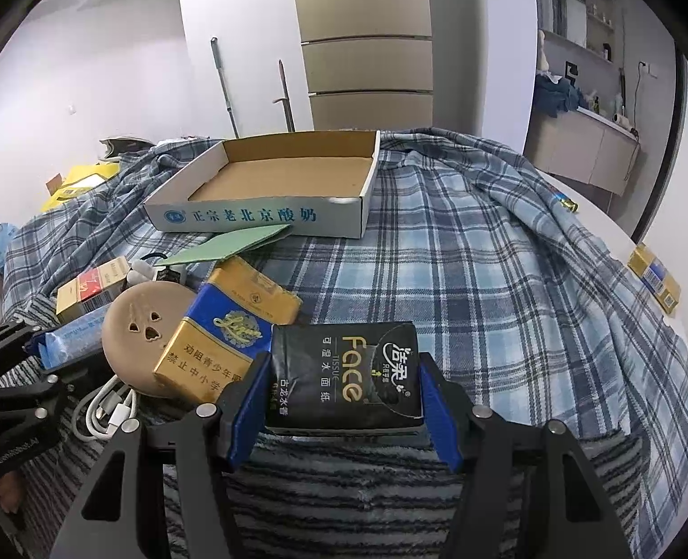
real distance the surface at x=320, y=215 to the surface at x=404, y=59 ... 104.4cm
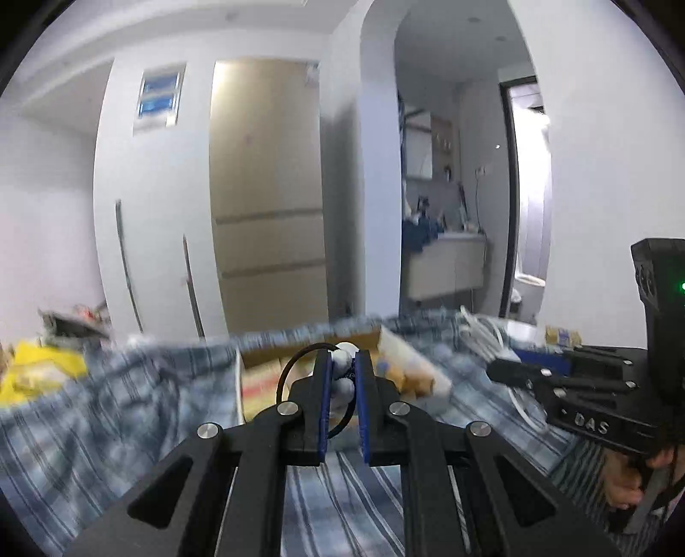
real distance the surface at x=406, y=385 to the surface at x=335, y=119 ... 174.8cm
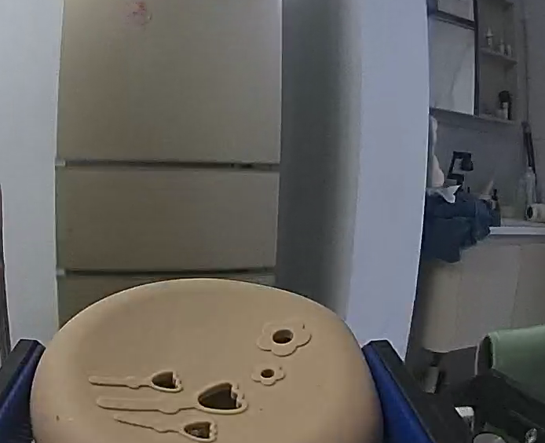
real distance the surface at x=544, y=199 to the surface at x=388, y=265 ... 114.4cm
